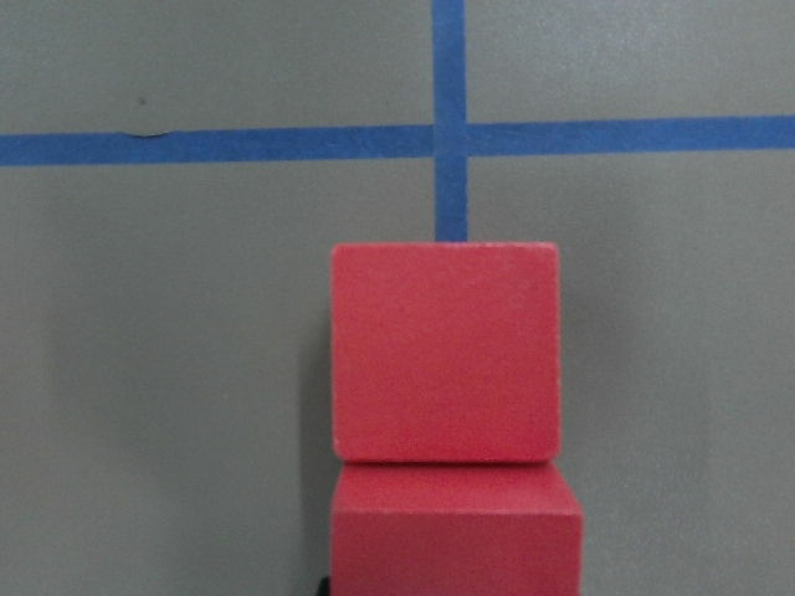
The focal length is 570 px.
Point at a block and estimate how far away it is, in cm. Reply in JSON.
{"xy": [445, 335], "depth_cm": 13.0}
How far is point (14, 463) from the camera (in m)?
0.19
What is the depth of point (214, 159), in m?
0.18
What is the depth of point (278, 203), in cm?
18.1
